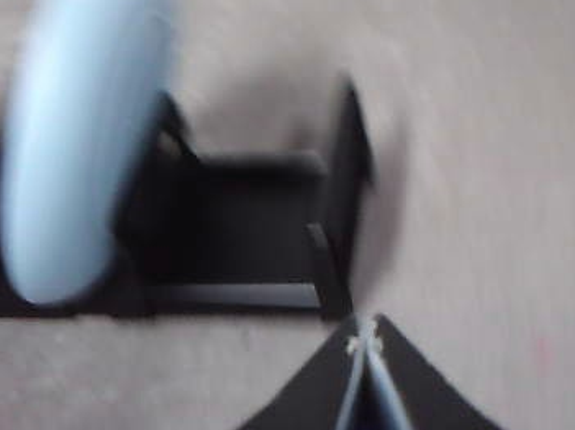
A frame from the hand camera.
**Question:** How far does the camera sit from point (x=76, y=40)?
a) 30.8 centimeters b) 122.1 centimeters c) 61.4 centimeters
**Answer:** a

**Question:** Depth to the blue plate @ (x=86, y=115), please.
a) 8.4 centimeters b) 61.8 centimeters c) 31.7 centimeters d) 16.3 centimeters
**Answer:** c

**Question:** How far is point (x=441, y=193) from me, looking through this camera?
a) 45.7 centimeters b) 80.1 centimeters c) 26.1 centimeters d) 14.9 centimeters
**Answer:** a

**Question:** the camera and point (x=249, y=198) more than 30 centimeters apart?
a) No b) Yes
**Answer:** b

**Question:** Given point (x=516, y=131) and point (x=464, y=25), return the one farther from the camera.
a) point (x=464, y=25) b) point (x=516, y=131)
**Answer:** a

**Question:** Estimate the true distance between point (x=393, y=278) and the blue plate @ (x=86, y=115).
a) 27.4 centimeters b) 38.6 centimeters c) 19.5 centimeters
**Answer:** c

